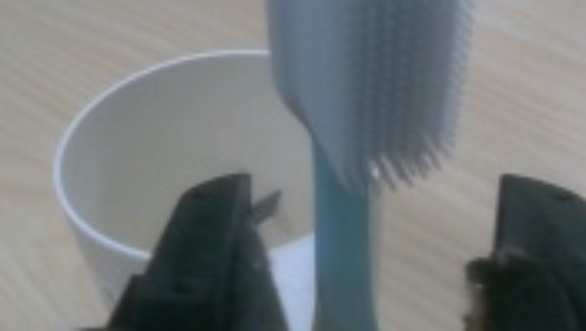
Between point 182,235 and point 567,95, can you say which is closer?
point 182,235

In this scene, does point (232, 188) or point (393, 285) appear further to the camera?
point (393, 285)

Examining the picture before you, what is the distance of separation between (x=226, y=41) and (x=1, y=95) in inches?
4.35

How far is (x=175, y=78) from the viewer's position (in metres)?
0.19

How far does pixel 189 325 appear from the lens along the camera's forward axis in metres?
0.07

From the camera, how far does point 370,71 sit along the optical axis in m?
0.08

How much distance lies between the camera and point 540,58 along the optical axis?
34.5cm

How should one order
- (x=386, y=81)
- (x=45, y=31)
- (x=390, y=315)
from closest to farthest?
1. (x=386, y=81)
2. (x=390, y=315)
3. (x=45, y=31)

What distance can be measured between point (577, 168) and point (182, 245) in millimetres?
242

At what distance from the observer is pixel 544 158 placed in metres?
0.29

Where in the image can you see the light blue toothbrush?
[359, 85]

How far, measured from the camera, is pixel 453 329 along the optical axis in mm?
238

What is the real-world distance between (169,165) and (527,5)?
0.25 metres

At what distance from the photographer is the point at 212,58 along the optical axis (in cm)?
19.2

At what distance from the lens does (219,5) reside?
1.306ft

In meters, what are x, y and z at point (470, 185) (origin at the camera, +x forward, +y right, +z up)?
(0.286, 0.070, -0.008)

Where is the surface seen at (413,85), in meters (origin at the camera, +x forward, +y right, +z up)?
(0.082, 0.014, 0.009)

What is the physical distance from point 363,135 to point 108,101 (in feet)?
0.37
